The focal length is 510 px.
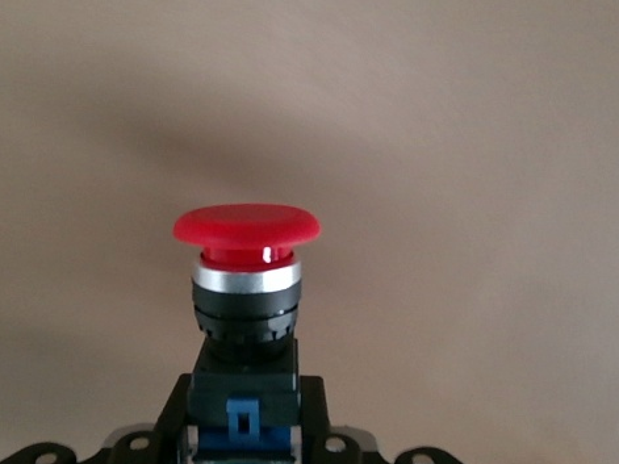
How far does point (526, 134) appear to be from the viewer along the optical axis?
0.346 m

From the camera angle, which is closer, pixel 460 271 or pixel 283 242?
pixel 283 242

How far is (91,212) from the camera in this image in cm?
33.5

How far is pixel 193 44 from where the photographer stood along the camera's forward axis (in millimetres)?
311

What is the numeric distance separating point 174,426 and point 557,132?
0.321 meters

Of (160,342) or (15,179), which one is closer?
(15,179)

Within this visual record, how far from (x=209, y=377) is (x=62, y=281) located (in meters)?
0.263

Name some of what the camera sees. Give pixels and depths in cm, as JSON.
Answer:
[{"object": "button", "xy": [247, 299], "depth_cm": 12.7}]

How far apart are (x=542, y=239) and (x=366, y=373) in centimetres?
16.1

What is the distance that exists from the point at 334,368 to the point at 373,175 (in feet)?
0.486

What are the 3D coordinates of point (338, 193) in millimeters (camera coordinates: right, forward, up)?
(19, 347, 26)

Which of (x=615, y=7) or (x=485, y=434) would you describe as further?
(x=485, y=434)

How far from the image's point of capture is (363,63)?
12.76 inches

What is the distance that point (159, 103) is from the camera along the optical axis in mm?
319

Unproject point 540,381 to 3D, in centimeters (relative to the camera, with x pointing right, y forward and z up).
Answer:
(17.9, 40.3, -11.6)

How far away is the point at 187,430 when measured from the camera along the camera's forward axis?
0.439ft

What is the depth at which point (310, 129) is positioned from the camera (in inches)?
13.10

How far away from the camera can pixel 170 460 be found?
12.1 cm
